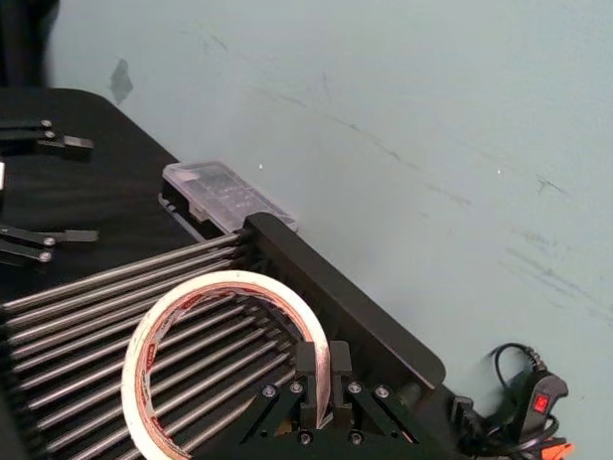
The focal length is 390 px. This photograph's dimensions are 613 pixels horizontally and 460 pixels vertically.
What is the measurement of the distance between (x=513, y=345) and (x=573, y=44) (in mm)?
238

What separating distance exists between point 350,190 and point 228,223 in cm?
13.7

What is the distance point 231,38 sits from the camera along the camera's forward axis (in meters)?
0.48

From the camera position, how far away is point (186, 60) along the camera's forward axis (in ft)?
1.80

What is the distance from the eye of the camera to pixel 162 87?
604 mm

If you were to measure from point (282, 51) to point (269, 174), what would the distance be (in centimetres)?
14.2

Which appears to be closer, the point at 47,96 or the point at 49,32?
the point at 47,96

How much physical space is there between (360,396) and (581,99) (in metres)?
0.26

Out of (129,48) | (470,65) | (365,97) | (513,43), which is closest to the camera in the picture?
(513,43)

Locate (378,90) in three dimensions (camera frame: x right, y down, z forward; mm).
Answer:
(68, -131, 369)

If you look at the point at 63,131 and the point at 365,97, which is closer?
the point at 365,97

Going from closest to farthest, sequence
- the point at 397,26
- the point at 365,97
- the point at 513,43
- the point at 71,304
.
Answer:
the point at 71,304
the point at 513,43
the point at 397,26
the point at 365,97

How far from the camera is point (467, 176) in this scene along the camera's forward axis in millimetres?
331

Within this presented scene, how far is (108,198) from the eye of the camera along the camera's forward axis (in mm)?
474

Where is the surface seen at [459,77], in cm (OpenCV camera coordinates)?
(12.6, -12.5, 31.9)

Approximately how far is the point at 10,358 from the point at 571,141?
16.26 inches

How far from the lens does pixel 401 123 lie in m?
0.36

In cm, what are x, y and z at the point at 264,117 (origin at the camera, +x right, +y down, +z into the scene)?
(-5.0, -13.6, 47.4)

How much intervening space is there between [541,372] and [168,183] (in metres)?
0.43

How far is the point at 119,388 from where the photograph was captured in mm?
280

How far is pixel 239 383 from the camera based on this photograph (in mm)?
308

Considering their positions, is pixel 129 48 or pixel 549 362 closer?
pixel 549 362

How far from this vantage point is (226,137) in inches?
20.85
